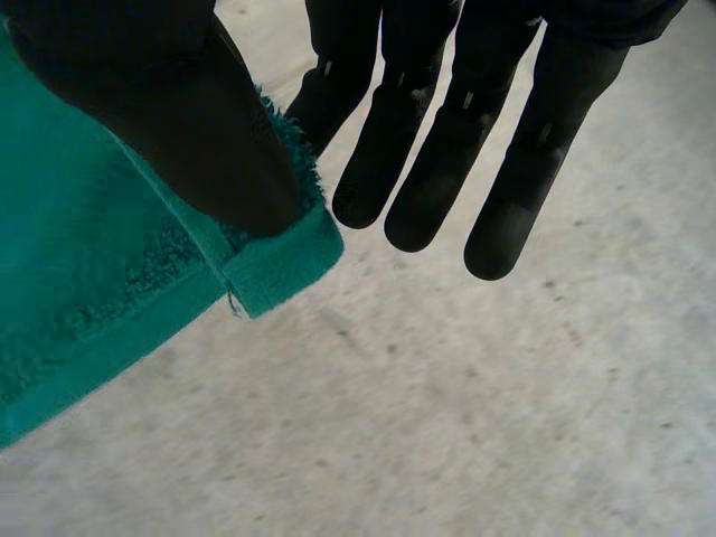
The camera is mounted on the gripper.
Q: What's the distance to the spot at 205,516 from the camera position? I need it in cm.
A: Maybe 41.6 cm.
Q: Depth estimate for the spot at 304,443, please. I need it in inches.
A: It's roughly 17.9 in from the lens.
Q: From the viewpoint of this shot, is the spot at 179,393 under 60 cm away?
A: Yes.
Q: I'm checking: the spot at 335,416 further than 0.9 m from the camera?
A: No.
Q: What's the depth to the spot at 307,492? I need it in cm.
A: About 44.1 cm from the camera.
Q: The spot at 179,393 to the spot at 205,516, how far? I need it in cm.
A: ~11.8 cm
